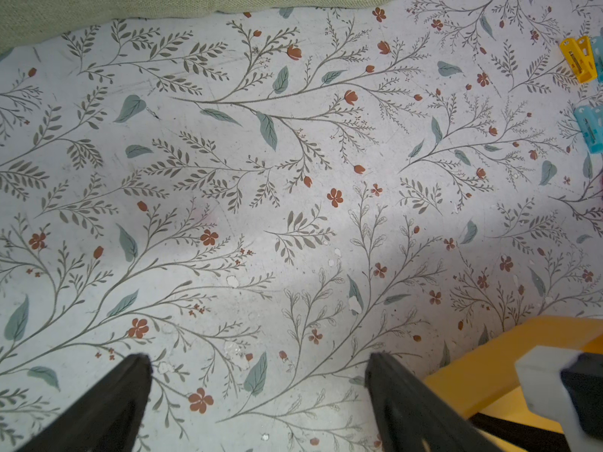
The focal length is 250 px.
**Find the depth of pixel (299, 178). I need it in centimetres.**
25.4 centimetres, roughly.

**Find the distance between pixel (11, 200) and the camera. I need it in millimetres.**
It's roughly 179 millimetres from the lens.

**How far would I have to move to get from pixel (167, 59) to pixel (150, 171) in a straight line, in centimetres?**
The distance is about 10.5 centimetres.

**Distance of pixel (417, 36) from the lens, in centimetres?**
Close to 30.3 centimetres.

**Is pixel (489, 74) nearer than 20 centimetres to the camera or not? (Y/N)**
N

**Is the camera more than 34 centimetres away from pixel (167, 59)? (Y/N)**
N

